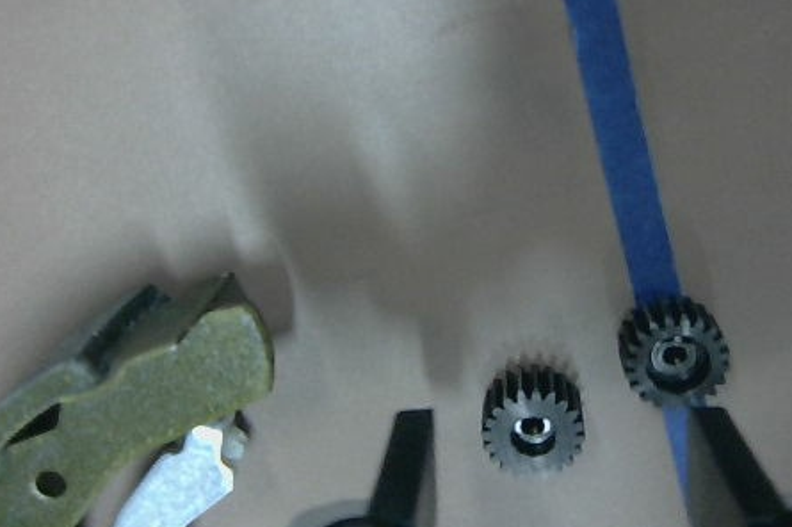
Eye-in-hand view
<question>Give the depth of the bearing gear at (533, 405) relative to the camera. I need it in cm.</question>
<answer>17.3cm</answer>
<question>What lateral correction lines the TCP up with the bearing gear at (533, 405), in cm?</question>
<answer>left: 0.5cm</answer>
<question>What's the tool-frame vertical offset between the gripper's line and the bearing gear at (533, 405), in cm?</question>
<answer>up: 0.4cm</answer>
